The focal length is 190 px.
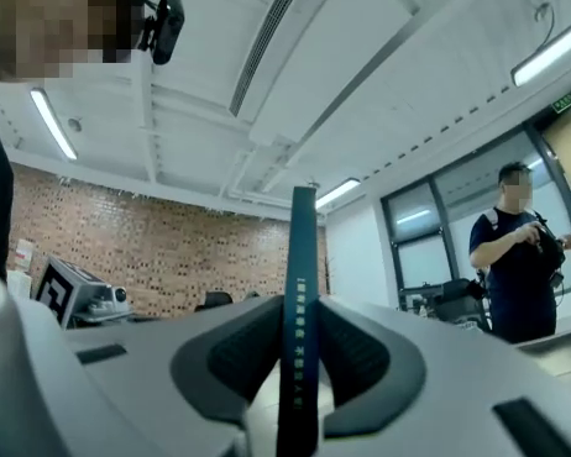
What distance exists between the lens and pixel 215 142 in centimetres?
222.4

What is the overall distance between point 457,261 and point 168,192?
4.568 metres

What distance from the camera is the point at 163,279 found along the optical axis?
2675mm

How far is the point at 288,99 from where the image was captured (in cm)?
129.4

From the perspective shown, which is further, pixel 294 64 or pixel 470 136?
pixel 470 136

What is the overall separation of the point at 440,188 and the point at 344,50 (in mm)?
2534

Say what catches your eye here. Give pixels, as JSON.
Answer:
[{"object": "box", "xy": [302, 283]}]

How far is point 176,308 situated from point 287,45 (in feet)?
11.476

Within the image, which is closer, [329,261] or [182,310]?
[182,310]

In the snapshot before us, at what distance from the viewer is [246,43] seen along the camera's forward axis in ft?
3.571

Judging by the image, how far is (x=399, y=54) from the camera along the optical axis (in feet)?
3.118

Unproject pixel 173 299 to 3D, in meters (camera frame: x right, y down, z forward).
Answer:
(-1.735, 1.135, 2.677)

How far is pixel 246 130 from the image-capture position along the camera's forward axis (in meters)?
2.023

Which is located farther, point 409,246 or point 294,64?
point 409,246

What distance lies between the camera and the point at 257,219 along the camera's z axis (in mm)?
3615

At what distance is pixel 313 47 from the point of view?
34.73 inches

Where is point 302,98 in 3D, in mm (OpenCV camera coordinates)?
(120, -1052, 1281)

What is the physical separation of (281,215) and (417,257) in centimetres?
256.5
